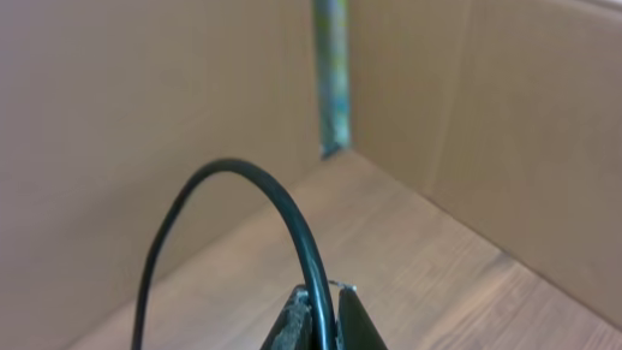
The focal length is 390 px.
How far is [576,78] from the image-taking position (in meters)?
0.398

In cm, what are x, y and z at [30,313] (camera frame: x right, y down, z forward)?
(-37.1, 18.3, 54.2)

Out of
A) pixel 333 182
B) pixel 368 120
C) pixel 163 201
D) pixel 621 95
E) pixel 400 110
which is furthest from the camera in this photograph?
pixel 333 182

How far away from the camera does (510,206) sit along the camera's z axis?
0.577m

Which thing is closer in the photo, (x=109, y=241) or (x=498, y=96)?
(x=498, y=96)

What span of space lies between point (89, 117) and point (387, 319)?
0.488 m

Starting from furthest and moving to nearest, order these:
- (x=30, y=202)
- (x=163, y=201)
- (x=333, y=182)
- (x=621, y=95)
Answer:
1. (x=333, y=182)
2. (x=163, y=201)
3. (x=30, y=202)
4. (x=621, y=95)

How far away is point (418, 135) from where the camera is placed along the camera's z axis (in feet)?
2.129

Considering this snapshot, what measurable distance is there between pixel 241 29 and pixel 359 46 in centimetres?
20.7

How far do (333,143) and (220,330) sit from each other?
418 millimetres

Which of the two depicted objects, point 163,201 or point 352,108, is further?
point 352,108

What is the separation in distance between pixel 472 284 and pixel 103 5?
62.4 centimetres

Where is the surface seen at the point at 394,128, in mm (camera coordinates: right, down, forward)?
(150, -84, 688)

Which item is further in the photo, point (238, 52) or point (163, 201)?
point (163, 201)

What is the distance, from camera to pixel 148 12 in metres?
0.433

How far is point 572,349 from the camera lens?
1.762 feet

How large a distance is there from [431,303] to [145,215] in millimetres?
453

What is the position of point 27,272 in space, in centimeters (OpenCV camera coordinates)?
(-35.3, 12.1, 50.7)

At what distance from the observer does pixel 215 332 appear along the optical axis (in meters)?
0.611

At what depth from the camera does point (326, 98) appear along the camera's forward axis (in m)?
0.734

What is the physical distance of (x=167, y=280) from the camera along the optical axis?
679 millimetres

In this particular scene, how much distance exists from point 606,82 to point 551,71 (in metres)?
0.055

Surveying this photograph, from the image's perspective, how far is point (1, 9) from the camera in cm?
35.4
